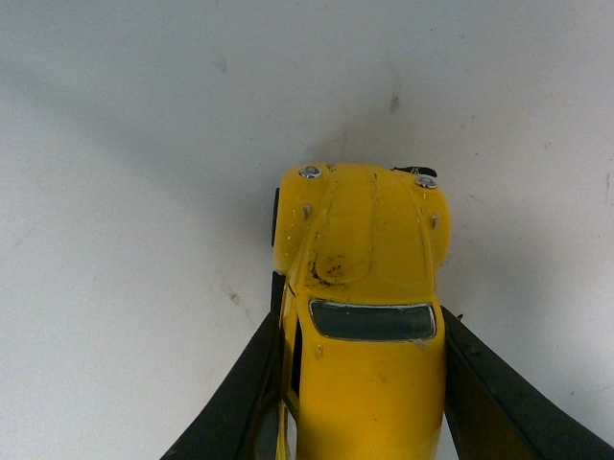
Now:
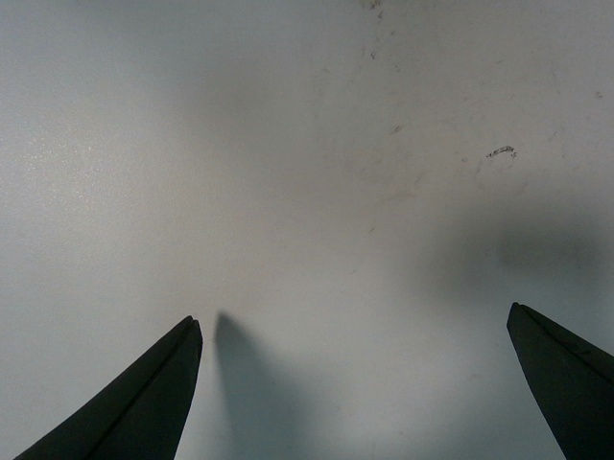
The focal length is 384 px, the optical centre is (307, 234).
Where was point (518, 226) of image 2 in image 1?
out of view
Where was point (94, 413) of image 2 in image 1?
on the gripper
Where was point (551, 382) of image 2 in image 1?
on the gripper
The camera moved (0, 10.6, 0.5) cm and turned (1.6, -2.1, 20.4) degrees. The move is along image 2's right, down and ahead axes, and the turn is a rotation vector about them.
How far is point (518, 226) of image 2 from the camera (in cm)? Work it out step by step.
In image 1: out of view, so can't triangulate
Depth by eye ≈ 11.1 cm
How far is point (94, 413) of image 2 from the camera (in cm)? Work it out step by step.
In image 1: it moves with the camera, so can't triangulate
Depth by eye ≈ 6.5 cm
